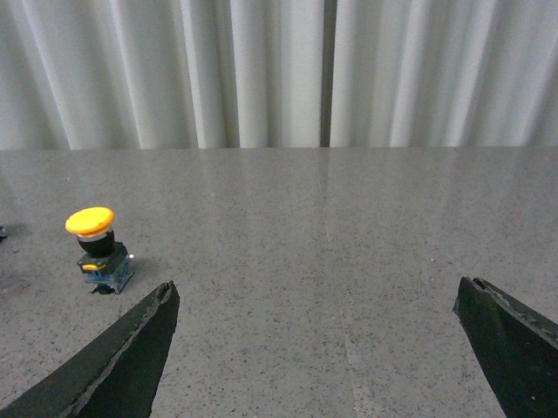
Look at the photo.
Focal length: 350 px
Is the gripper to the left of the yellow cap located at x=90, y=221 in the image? Nope.
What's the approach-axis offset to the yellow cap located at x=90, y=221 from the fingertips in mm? Approximately 184 mm.
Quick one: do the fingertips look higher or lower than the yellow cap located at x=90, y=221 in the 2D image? Lower.
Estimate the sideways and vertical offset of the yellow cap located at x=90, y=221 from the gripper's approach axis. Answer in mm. Left: 176 mm and down: 90 mm.
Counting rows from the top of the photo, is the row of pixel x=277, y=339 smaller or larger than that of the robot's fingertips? Larger.
